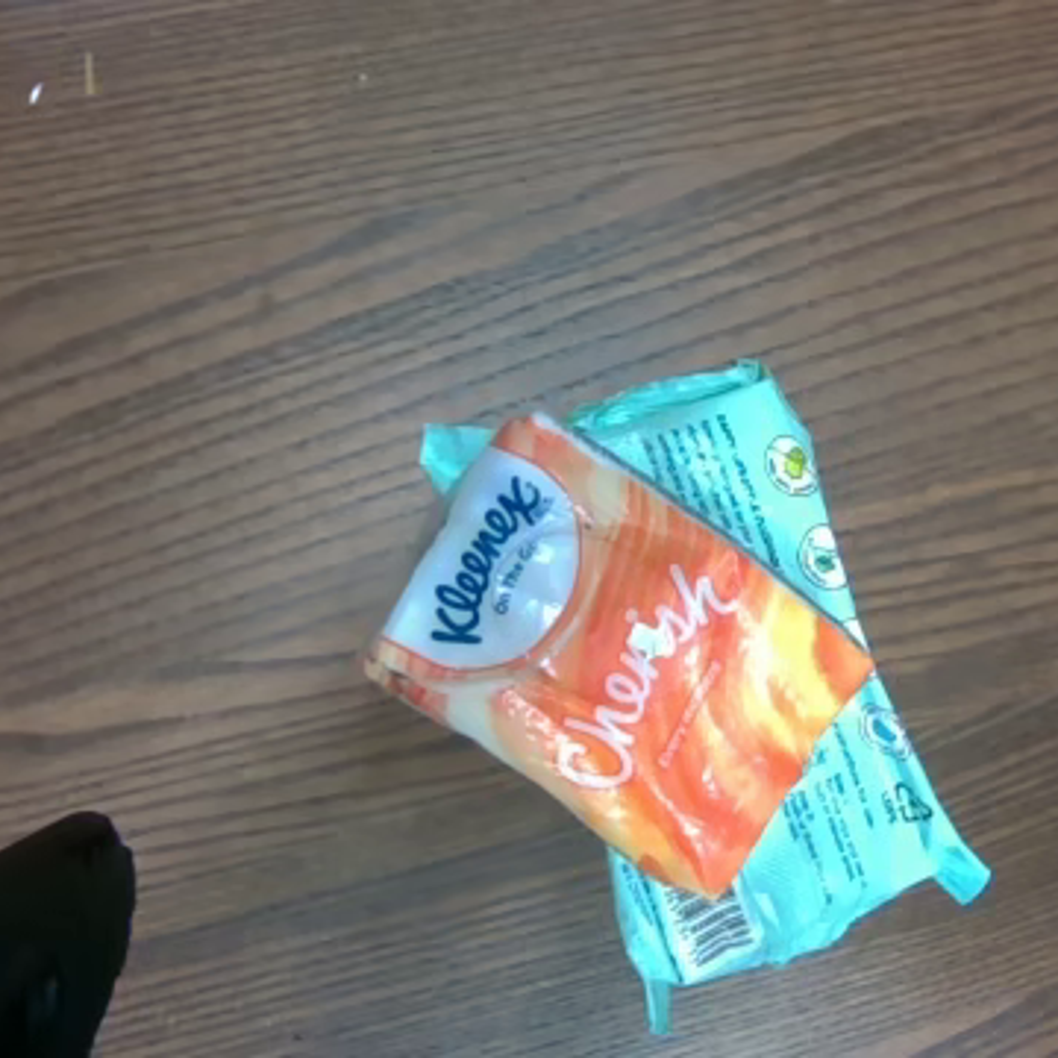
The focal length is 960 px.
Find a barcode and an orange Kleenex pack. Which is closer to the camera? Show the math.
Barcode: pixel (715, 927), depth: about 18.7 cm
Orange Kleenex pack: pixel (598, 636), depth: about 15.5 cm
Depths: 15.5 < 18.7
Answer: orange Kleenex pack
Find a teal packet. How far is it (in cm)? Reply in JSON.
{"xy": [700, 430], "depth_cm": 18.5}
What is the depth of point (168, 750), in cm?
27.5
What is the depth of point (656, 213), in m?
0.30
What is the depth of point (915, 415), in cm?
30.8
